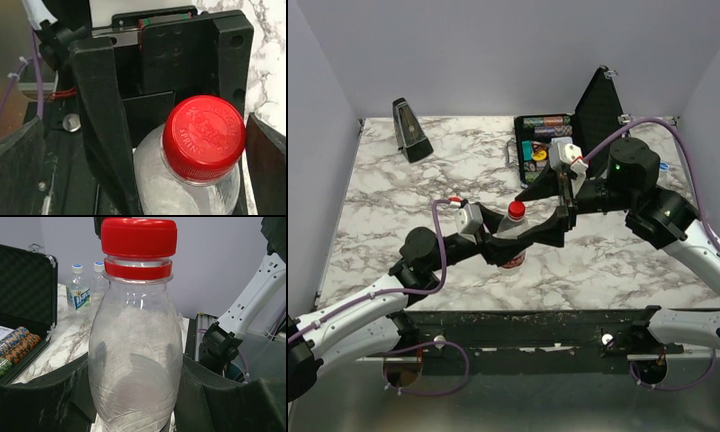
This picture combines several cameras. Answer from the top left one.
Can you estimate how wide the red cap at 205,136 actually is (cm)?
3.1

